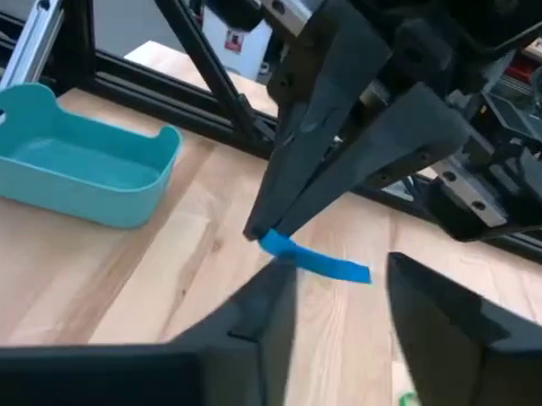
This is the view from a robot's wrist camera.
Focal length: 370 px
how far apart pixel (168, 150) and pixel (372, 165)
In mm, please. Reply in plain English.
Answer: The Euclidean distance from pixel (168, 150) to pixel (372, 165) measures 278 millimetres.
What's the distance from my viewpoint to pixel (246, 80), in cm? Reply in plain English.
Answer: Seen from the camera, pixel (246, 80) lies at a depth of 58.6 centimetres.
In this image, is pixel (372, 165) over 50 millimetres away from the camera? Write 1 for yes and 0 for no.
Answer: 1
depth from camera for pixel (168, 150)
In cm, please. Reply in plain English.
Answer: Pixel (168, 150) sits 36.4 centimetres from the camera.
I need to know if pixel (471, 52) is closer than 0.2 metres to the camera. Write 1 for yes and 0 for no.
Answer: 1
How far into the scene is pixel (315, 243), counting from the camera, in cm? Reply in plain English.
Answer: The range from the camera to pixel (315, 243) is 38.9 centimetres.
